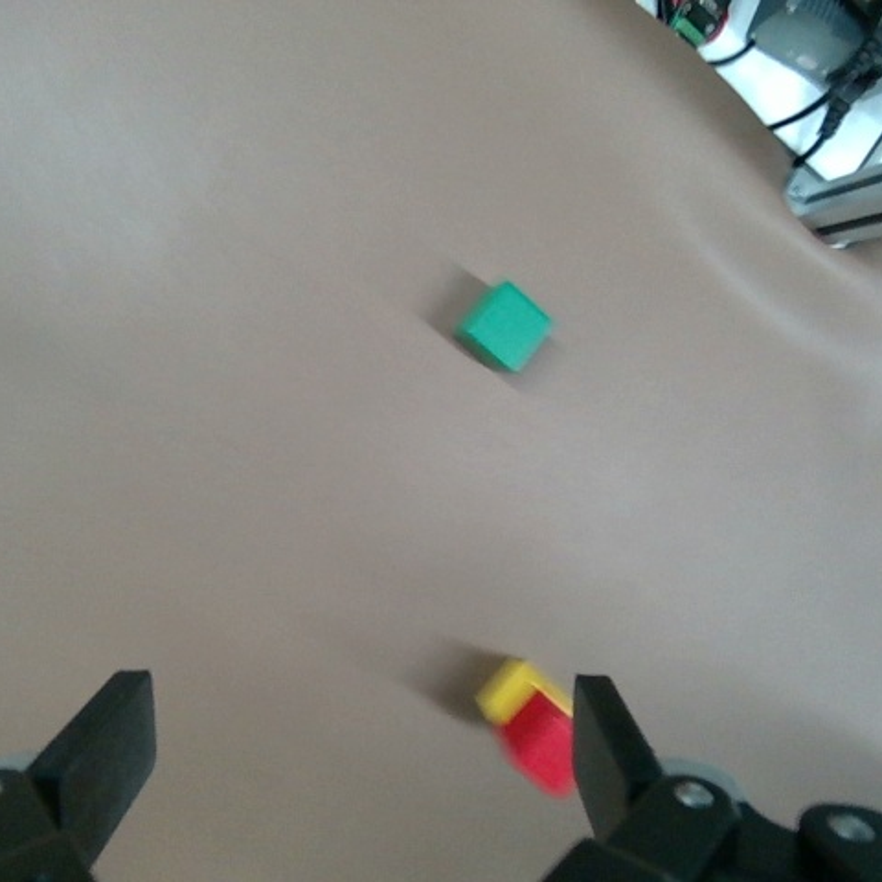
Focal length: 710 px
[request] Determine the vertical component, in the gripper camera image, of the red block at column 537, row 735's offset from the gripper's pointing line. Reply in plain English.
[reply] Estimate: 18.5 cm down.
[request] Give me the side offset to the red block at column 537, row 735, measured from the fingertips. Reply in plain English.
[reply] 10.6 cm right or so.
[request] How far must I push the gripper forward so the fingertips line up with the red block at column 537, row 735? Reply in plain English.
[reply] 35.4 cm or so.
